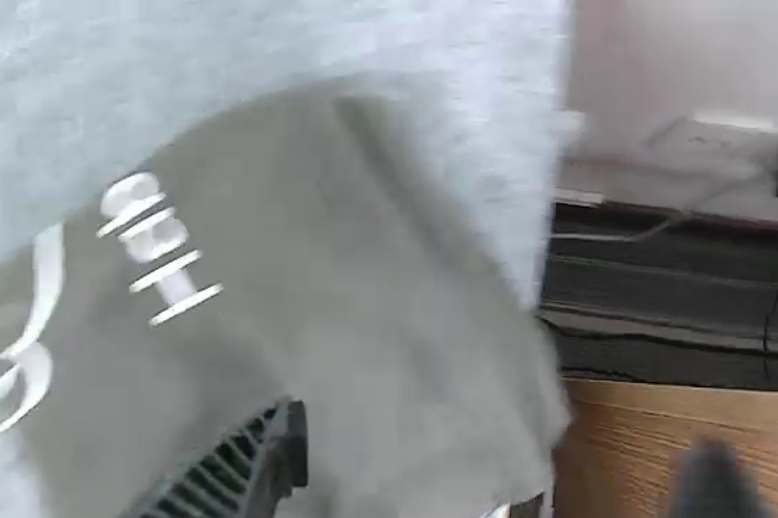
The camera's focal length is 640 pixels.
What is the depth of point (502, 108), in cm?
23.4
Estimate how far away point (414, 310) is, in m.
0.218
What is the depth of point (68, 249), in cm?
23.4
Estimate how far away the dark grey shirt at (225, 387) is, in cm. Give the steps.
Physical span ~ 18.4 cm
Edges: (41, 490), (482, 244)
Apparent span = sqrt((482 - 41)**2 + (490 - 244)**2) = 505 px
Depth = focal length * physical span / apparent span = 640 * 18.4 / 505 = 23.3 cm
